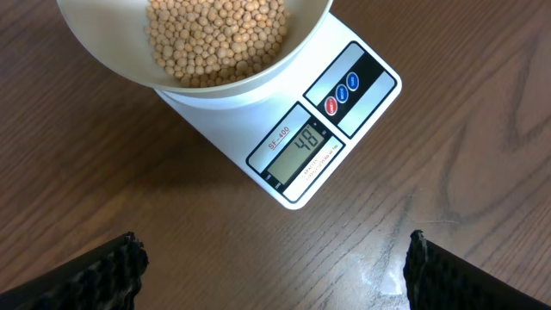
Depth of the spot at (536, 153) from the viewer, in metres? It's roughly 0.256 m from the lens.
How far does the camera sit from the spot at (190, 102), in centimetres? It's roughly 22.4 cm from the lens.
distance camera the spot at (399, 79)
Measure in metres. The camera is 0.251 m from the spot at (399, 79).
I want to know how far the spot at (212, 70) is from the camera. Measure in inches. Close to 8.3 in.
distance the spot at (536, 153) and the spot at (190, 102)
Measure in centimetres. About 31.4 cm apart.
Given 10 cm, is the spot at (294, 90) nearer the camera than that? nope
